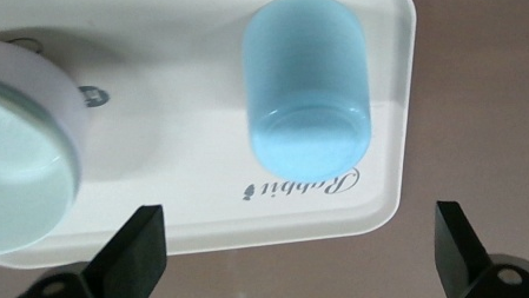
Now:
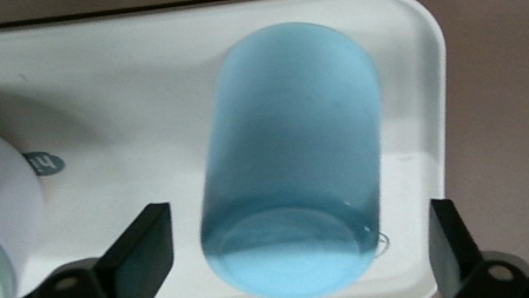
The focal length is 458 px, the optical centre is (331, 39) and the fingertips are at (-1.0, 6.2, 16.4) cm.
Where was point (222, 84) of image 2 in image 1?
[250, 36]
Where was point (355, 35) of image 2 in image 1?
[351, 6]
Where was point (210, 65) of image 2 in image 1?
[239, 23]
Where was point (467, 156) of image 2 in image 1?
[423, 105]
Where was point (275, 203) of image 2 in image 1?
[310, 102]
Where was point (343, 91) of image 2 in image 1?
[345, 41]
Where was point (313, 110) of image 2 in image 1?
[328, 51]
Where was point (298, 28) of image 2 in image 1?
out of view
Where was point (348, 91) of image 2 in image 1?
[348, 42]
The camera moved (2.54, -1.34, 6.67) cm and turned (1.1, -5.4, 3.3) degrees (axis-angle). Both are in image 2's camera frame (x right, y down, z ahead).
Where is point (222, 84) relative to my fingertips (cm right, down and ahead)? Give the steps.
Match in image 1: (250, 36)
Lens distortion: small
Without the rotation = (250, 36) rotated by (-1.1, 5.4, -3.3) degrees = (294, 48)
Parallax in x = 294 - 222 = 72 px
Pixels from centre = 294 - 331 = -37 px
Depth = (focal length * move right - pixels from centre * move ahead) / parallax = (458 * 2.54 - (-37) * 6.67) / 72 = (1163.32 - (-246.79)) / 72 = 1410.11 / 72 = 19.6 cm
Right of the camera = (x - centre x) * depth / focal length = (222 - 331) * 19.6 / 458 = -4.7 cm
Down from the camera = (y - centre y) * depth / focal length = (84 - 39) * 19.6 / 458 = 1.9 cm
From the fingertips = (right, down, depth) - fingertips = (-4.7, 1.9, 19.6) - (-1.0, 6.2, 16.4) = (-3.7, -4.3, 3.2) cm
Between the fingers? no
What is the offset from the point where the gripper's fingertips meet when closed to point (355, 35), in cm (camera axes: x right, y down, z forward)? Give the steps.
Match in image 1: (351, 6)
Lens distortion: small
Without the rotation = (351, 6) rotated by (-1.1, 5.4, -3.3) degrees = (393, 12)
Parallax in x = 393 - 355 = 38 px
Pixels from centre = 393 - 331 = 62 px
Depth = (focal length * move right - pixels from centre * move ahead) / parallax = (458 * 2.54 - 62 * 6.67) / 38 = (1163.32 - 413.54) / 38 = 749.78 / 38 = 19.7 cm
Right of the camera = (x - centre x) * depth / focal length = (355 - 331) * 19.7 / 458 = 1.0 cm
Down from the camera = (y - centre y) * depth / focal length = (35 - 39) * 19.7 / 458 = -0.2 cm
From the fingertips = (right, down, depth) - fingertips = (1.0, -0.2, 19.7) - (-1.0, 6.2, 16.4) = (2.0, -6.4, 3.3) cm
Between the fingers? no
